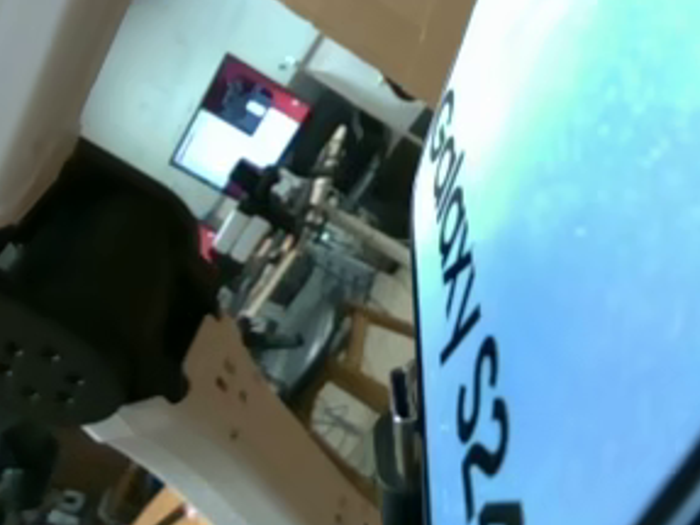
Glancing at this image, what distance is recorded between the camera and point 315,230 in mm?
2627

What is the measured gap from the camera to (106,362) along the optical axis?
0.305 meters

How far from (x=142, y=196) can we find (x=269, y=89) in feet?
8.850

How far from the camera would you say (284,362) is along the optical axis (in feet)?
7.870

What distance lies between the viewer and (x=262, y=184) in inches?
106.08

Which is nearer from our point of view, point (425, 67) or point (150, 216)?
point (150, 216)

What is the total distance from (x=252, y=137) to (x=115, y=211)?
267.4 cm

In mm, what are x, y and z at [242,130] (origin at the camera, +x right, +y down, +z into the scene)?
(-383, -480, 2971)

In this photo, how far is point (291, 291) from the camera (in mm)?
2635

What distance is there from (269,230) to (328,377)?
690 millimetres

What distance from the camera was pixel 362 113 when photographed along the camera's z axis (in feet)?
11.967

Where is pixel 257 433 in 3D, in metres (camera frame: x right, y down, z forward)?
(-0.042, 0.079, 0.372)

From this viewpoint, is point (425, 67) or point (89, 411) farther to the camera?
point (425, 67)

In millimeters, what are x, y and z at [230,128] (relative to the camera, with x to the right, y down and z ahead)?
(-428, -490, 2980)

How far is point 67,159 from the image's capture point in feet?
1.021

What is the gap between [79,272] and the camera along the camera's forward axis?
1.027 feet

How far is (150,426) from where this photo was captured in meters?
0.337

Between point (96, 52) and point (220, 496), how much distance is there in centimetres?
20.9

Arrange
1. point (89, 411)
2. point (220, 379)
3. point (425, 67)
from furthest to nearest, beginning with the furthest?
point (425, 67) → point (220, 379) → point (89, 411)

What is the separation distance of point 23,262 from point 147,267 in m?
0.045

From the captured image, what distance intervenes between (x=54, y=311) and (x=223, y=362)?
86mm

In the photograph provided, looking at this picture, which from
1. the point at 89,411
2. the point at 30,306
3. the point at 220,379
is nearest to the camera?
the point at 30,306

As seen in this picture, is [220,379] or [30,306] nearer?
[30,306]
